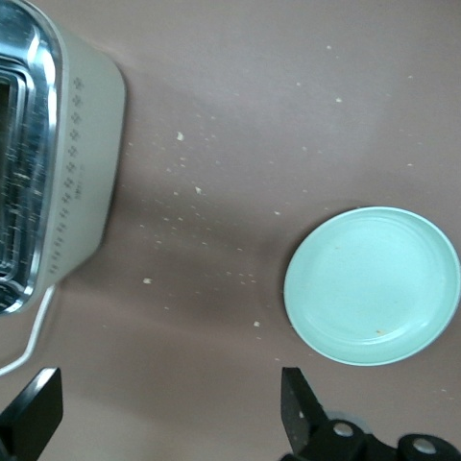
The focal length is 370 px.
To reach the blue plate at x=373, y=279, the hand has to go right.
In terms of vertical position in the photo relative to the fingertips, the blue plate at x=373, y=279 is further up.
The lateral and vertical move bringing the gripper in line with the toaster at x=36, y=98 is 10.2 cm to the left and 14.9 cm up.
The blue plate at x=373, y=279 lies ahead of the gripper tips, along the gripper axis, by 28.3 cm.
